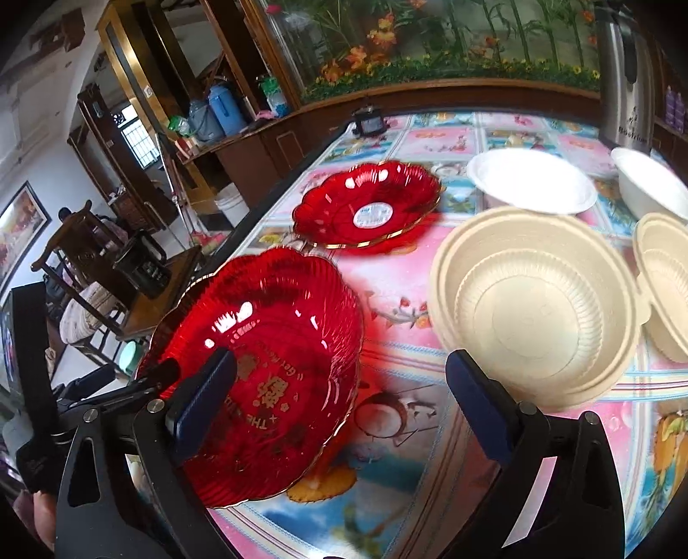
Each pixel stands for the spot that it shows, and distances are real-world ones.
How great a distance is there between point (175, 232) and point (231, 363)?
320.0 centimetres

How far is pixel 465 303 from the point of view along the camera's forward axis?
177mm

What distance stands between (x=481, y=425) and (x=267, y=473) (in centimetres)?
13.3

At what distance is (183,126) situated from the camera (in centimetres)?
135.5

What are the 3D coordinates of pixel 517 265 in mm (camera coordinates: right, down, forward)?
(136, -13, 170)

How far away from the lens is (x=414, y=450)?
0.413 ft

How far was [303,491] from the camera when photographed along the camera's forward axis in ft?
0.409

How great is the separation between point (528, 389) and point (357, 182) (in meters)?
0.283

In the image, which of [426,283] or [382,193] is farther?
[382,193]

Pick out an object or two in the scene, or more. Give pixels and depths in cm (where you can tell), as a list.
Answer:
- white plate (533,181): 20.3 cm
- white bowl (654,181)
- smaller red plate (366,211): 29.1 cm
- steel thermos (628,86)
- table (413,430): 13.4 cm

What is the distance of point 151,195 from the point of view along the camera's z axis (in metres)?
2.776

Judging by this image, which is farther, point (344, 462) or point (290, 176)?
point (290, 176)

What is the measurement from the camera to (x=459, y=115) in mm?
432

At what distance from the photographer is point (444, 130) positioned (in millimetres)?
401

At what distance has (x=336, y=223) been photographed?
29.3 cm

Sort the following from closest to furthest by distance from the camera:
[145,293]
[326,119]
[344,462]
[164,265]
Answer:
[344,462] < [145,293] < [164,265] < [326,119]

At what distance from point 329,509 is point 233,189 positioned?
2.008m

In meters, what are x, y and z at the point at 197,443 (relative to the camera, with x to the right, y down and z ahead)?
(-0.048, 0.055, 0.068)
